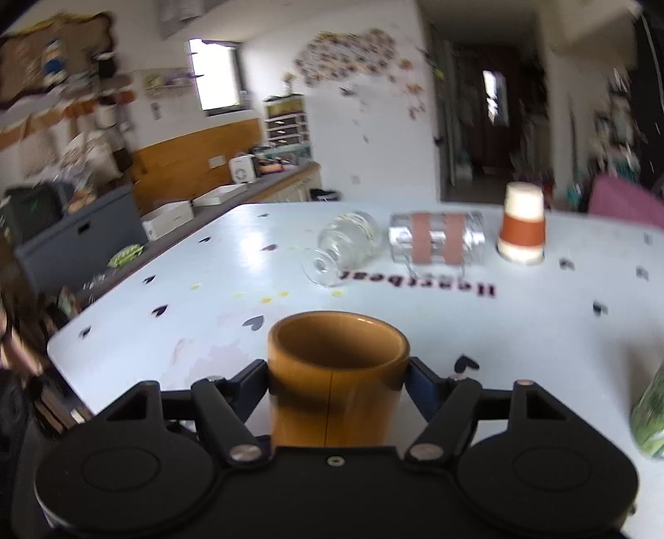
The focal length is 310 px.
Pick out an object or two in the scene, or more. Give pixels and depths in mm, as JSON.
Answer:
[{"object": "paper cup", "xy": [522, 228], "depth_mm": 380}]

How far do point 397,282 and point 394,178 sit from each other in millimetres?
2349

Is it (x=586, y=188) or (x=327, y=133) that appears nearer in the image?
(x=586, y=188)

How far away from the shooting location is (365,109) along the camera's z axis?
226.2cm

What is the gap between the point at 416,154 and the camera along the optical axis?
232.8 cm

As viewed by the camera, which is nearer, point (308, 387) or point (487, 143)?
point (308, 387)

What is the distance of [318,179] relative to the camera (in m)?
2.73

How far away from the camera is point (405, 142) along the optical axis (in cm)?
230.2

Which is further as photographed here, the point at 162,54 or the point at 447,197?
the point at 447,197

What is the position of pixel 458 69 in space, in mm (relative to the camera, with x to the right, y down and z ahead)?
(1606, -2925, 3148)

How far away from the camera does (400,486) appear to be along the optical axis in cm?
4.7

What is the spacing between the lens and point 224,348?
0.34 meters

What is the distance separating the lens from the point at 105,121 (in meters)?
1.29

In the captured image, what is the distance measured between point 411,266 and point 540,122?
3220 mm

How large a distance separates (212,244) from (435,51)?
3.06 metres

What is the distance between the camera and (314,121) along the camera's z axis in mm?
2480

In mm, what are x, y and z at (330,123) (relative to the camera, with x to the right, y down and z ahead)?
(-66, -1442, 2443)

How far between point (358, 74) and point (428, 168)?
1002 mm
